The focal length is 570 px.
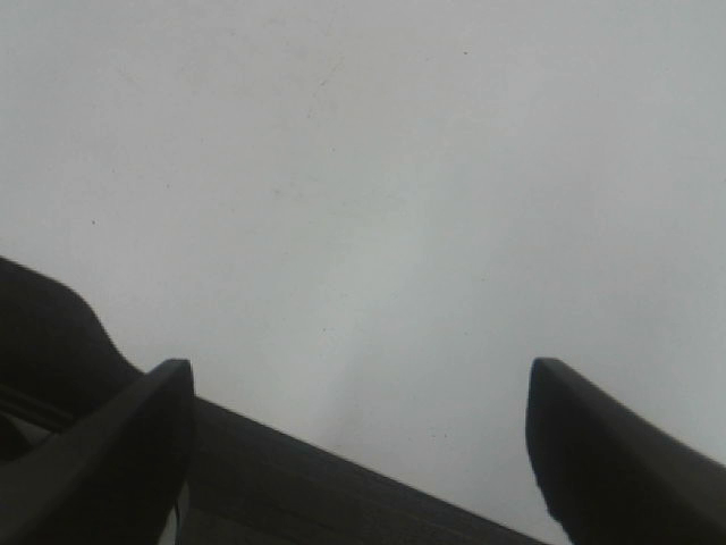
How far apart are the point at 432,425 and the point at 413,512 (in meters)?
0.04

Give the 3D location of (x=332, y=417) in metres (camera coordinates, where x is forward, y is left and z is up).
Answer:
(0.305, 0.016, -0.090)

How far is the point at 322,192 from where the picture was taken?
32.4 cm

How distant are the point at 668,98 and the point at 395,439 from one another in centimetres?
28.2

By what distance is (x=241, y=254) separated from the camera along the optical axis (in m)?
0.31

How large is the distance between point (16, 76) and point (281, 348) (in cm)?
20.2

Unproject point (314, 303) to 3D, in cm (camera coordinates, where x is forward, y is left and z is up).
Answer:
(31.4, 2.7, -3.0)

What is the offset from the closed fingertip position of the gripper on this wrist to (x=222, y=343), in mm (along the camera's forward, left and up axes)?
(182, 75, -18)

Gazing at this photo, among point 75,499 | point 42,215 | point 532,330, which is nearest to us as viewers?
point 75,499

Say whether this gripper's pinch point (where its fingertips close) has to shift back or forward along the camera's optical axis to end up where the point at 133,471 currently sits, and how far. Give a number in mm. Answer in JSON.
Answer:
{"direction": "back", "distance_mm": 32}

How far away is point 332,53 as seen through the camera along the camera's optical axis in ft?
1.11

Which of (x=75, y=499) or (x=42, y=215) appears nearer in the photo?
(x=75, y=499)

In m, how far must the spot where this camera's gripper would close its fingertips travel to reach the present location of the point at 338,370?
0.19

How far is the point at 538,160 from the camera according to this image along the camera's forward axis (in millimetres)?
352

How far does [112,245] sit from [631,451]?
278 mm

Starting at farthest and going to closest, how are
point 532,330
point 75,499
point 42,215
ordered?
1. point 532,330
2. point 42,215
3. point 75,499

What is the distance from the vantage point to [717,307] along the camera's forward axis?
358 mm

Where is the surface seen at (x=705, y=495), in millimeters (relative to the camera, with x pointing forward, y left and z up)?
(71, -43, -31)

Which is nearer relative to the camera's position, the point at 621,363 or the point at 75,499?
the point at 75,499

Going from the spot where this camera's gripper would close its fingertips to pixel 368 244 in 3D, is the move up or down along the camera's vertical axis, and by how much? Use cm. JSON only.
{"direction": "up", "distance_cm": 3.4}

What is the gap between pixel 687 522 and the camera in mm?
69

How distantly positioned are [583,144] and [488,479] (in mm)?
210

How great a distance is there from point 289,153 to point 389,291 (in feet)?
0.32

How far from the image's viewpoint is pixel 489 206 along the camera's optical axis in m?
0.34

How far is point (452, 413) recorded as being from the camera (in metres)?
0.32

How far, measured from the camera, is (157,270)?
303 millimetres
